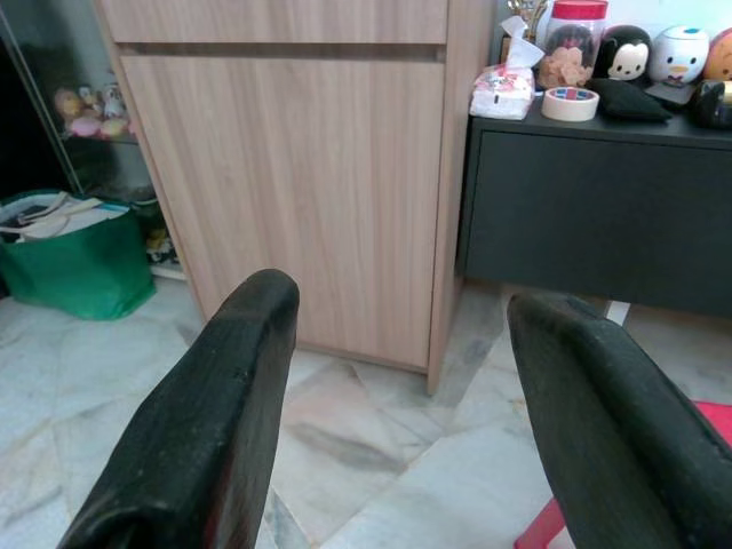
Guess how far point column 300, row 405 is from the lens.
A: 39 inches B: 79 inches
A
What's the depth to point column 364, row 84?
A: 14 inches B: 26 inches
B
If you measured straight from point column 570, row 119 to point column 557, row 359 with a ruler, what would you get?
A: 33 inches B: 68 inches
A
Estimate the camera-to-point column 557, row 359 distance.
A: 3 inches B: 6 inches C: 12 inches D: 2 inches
A
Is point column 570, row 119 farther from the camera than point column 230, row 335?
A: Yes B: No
A
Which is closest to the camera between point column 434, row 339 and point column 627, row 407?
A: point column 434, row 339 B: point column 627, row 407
B
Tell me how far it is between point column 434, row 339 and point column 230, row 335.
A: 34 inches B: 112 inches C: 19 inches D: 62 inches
A
